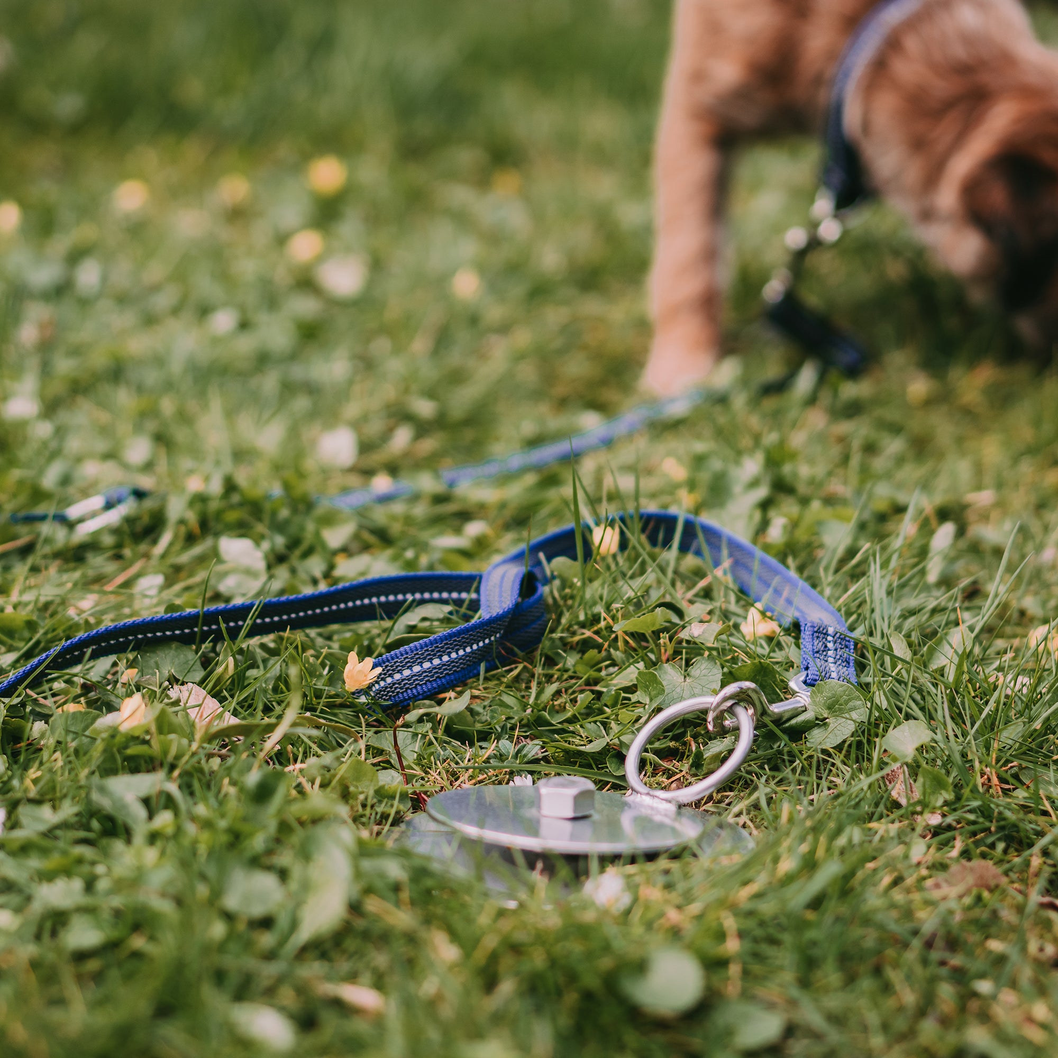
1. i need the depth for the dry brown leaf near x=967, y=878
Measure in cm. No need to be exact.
The dry brown leaf near x=967, y=878 sits about 44 cm away.
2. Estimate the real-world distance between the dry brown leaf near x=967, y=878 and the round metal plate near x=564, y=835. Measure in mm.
Roughly 123 mm.
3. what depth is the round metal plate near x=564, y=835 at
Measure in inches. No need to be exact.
Its depth is about 17 in.
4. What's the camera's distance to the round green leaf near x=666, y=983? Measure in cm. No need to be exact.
Close to 40 cm.
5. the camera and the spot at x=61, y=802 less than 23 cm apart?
No.
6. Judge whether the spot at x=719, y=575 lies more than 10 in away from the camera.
Yes.
